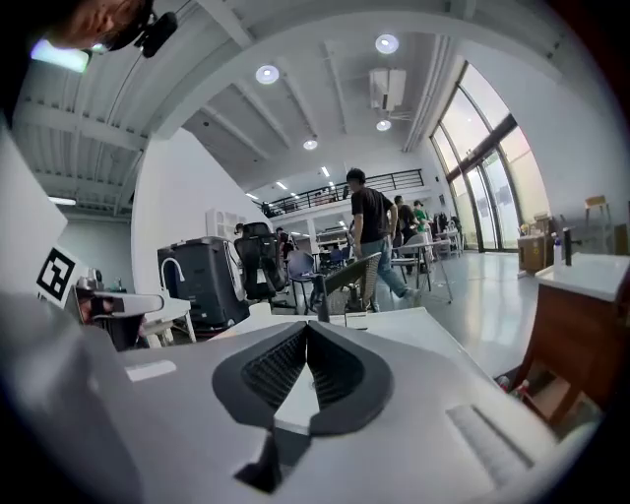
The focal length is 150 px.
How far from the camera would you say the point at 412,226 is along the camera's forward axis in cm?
270.2

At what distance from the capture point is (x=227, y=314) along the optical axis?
137.0 cm

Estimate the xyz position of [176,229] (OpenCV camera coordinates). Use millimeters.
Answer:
(-2204, -330, 1941)

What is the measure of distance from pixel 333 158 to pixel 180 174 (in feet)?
19.34

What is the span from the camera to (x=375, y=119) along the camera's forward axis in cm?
454.1

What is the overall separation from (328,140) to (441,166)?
475.7 centimetres

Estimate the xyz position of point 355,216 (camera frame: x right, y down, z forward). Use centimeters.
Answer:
(42.1, -32.3, 136.6)

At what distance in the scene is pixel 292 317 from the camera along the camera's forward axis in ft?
1.82

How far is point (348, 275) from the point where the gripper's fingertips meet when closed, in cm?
63.3

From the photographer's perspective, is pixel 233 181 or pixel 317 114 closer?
pixel 233 181

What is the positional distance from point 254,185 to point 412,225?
23.811ft

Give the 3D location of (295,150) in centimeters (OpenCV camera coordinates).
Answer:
(-73.8, -470.6, 624.5)

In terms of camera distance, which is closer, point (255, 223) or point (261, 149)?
point (255, 223)

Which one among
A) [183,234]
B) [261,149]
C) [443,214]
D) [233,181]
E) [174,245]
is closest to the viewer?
[174,245]

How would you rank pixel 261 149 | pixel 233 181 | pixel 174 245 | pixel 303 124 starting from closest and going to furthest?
pixel 174 245 < pixel 233 181 < pixel 303 124 < pixel 261 149

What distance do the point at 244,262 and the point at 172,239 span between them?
150.3cm

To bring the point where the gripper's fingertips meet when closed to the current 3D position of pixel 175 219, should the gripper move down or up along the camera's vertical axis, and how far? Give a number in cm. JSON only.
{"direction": "up", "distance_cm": 56.4}

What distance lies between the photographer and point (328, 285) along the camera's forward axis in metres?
0.72

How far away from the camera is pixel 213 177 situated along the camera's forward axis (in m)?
2.85

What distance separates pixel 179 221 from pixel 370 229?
2.87 m

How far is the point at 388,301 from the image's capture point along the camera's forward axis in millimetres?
1683

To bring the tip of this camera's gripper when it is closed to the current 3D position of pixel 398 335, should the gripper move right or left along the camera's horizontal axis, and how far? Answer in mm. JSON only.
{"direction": "right", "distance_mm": 233}

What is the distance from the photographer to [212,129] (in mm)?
4012

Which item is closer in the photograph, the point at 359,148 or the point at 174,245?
the point at 174,245

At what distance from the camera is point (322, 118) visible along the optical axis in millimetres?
4764

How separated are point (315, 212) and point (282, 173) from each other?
2.60 meters

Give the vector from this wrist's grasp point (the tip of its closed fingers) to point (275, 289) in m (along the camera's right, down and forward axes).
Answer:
(-0.391, 0.384, 1.472)
